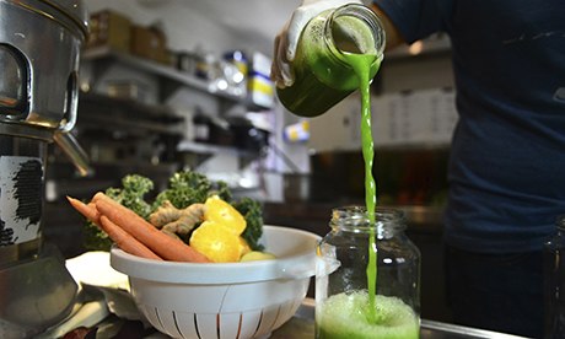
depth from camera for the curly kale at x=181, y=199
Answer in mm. It's 773 mm away.
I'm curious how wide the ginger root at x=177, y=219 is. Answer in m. Maybe 0.044 m.
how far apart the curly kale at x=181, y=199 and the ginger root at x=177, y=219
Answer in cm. approx 7.4 cm
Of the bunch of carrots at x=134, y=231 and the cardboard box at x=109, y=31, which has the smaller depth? The bunch of carrots is nearer.
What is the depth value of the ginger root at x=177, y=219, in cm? 70.2 cm.
